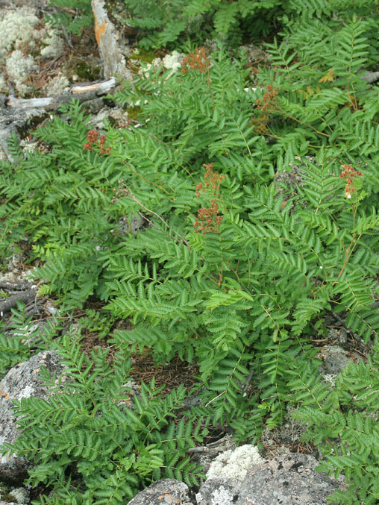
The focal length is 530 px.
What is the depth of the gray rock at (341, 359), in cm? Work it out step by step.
Edge pixels: (317, 357), (361, 357)
True size ≈ 26.5 cm
Apparent size = 361 - 317 = 44 px
Distance = focal length · true size / apparent size = 530 · 26.5 / 44 = 319.2 cm
